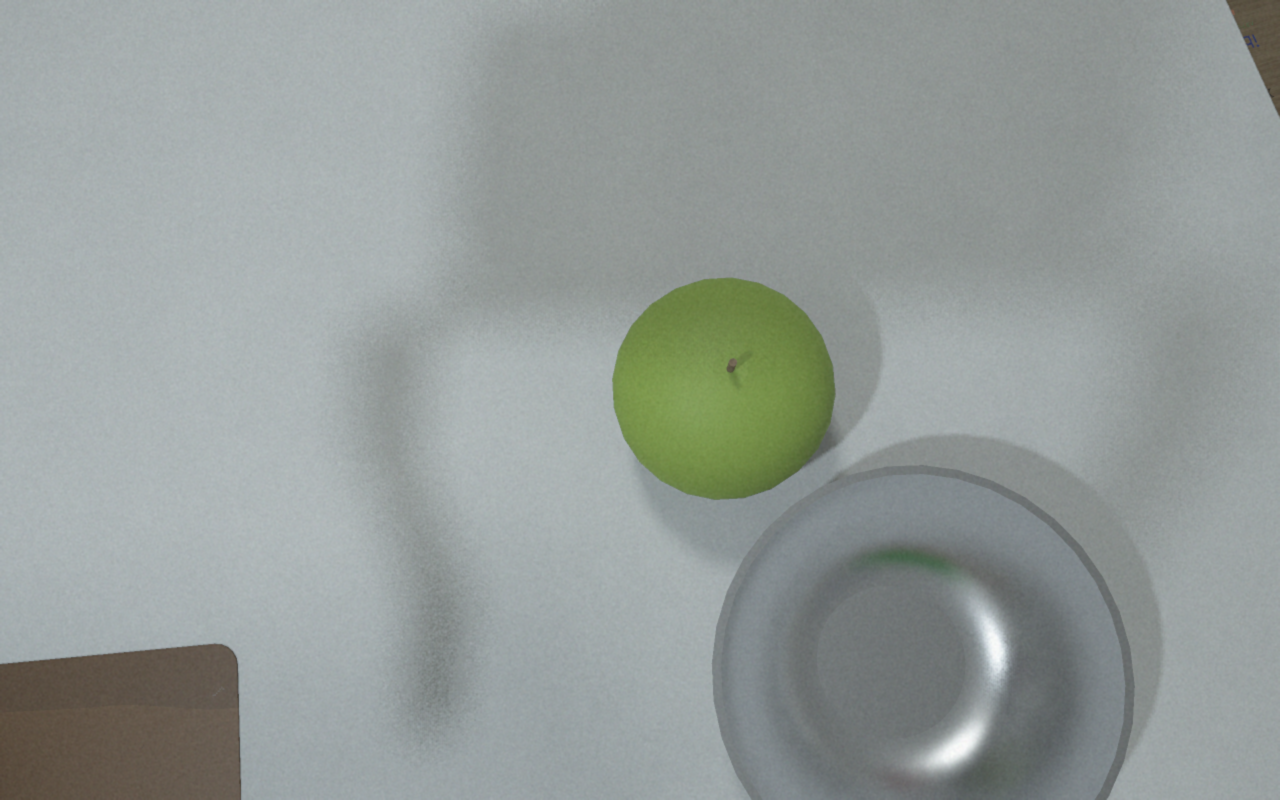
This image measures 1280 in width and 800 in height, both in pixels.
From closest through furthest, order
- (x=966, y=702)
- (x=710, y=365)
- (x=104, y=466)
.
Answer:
(x=710, y=365) < (x=966, y=702) < (x=104, y=466)

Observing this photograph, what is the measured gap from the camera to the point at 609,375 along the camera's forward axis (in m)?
0.37

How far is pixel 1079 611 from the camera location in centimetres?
32.2

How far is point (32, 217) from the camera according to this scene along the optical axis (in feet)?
1.27

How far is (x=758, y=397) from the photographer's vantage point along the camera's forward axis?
0.30 m

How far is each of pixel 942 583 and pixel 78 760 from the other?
1.059ft

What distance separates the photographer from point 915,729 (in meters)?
0.34

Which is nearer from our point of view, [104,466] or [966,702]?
[966,702]

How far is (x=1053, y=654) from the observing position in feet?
1.09

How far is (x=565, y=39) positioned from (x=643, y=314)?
14.2 centimetres

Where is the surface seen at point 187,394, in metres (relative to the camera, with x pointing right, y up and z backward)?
(-0.176, 0.002, -0.373)

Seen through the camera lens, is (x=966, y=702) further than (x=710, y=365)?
Yes

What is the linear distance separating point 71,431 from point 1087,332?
396 millimetres

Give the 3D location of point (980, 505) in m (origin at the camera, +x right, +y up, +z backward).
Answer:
(0.116, -0.036, -0.328)

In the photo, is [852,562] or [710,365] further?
[852,562]

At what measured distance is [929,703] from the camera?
0.35 meters

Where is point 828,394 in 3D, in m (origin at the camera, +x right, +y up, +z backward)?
(0.062, 0.002, -0.316)

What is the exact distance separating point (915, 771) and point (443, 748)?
17.0cm

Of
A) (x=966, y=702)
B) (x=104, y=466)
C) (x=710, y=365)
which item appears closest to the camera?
(x=710, y=365)

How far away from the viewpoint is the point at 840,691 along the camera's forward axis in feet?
1.14

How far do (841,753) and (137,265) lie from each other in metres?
0.33

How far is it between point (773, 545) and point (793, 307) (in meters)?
0.08

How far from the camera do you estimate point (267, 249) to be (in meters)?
0.38
